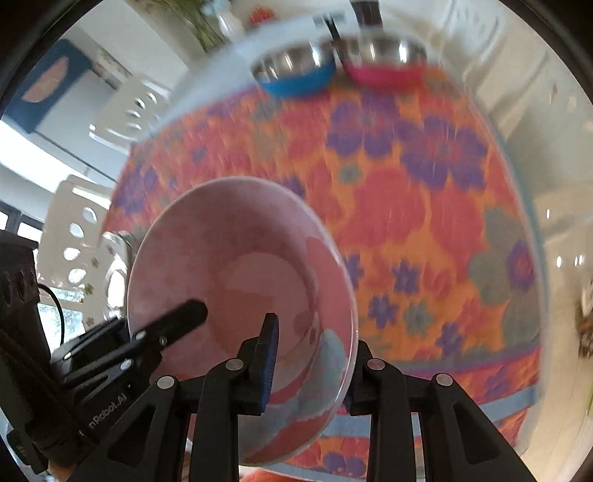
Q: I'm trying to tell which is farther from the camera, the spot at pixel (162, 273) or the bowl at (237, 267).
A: the bowl at (237, 267)
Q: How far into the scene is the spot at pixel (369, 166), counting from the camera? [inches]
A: 8.2in
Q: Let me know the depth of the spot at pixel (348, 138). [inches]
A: 8.9in
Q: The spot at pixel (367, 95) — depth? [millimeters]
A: 234mm
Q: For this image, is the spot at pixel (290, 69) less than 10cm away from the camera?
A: no
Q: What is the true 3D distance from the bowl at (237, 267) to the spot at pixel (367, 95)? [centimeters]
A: 27.4cm
